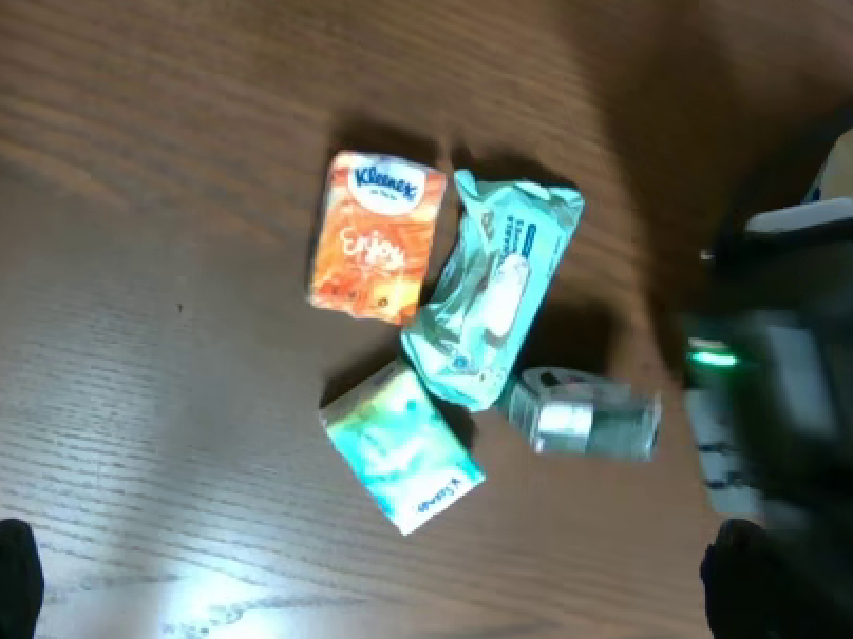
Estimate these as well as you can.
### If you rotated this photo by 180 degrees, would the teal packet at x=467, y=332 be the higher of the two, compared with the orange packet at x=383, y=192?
yes

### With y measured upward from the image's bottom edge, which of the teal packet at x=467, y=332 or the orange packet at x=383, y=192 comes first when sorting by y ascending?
the teal packet

